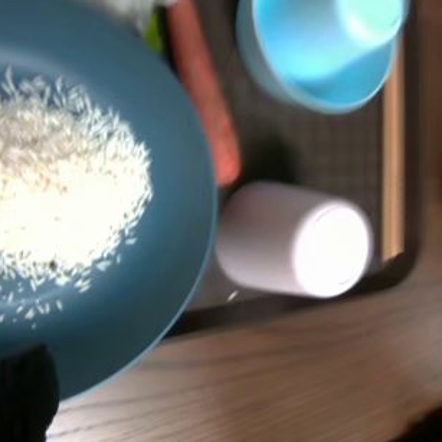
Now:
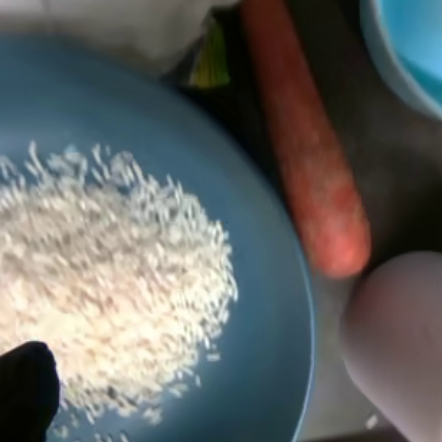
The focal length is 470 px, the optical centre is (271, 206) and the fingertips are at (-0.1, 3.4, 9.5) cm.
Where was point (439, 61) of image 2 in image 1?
[282, 57]
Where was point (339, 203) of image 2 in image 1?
[224, 135]
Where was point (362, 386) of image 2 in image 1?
[229, 268]
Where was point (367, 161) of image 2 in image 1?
[237, 118]
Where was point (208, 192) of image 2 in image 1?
[140, 120]
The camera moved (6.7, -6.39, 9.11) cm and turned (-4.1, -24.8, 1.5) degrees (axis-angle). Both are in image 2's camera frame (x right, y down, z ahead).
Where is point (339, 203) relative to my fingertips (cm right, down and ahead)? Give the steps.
Same point in image 1: (224, 135)
Lens distortion: small
Without the rotation = (224, 135) rotated by (4.1, 24.8, -1.5) degrees = (432, 93)
Parallax in y = 93 − 203 = -110 px
Pixels from centre = 93 − 206 = -113 px
Depth = (focal length × move down − pixels from centre × move ahead) ÷ parallax = (470 × (-6.39) − (-113) × 9.11) ÷ (-110) = (-3003.3 − (-1029.43)) ÷ (-110) = -1973.87 ÷ (-110) = 17.9 cm
Right of the camera = (x − centre x) × depth ÷ focal length = (339 − 271) × 17.9 ÷ 470 = 2.6 cm
Down from the camera = (y − centre y) × depth ÷ focal length = (203 − 206) × 17.9 ÷ 470 = -0.1 cm
From the fingertips = (right, down, depth) − fingertips = (2.6, -0.1, 17.9) − (-0.1, 3.4, 9.5) = (2.7, -3.5, 8.4) cm
Between the fingers? no
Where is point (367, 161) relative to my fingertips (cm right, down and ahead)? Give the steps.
Same point in image 1: (237, 118)
Lens distortion: small
Without the rotation = (237, 118) rotated by (4.1, 24.8, -1.5) degrees = (446, 73)
Parallax in y = 73 − 161 = -88 px
Pixels from centre = 73 − 206 = -133 px
Depth = (focal length × move down − pixels from centre × move ahead) ÷ parallax = (470 × (-6.39) − (-133) × 9.11) ÷ (-88) = (-3003.3 − (-1211.63)) ÷ (-88) = -1791.67 ÷ (-88) = 20.4 cm
Right of the camera = (x − centre x) × depth ÷ focal length = (367 − 271) × 20.4 ÷ 470 = 4.2 cm
Down from the camera = (y − centre y) × depth ÷ focal length = (161 − 206) × 20.4 ÷ 470 = -2.0 cm
From the fingertips = (right, down, depth) − fingertips = (4.2, -2.0, 20.4) − (-0.1, 3.4, 9.5) = (4.3, -5.4, 10.9) cm
Between the fingers? no
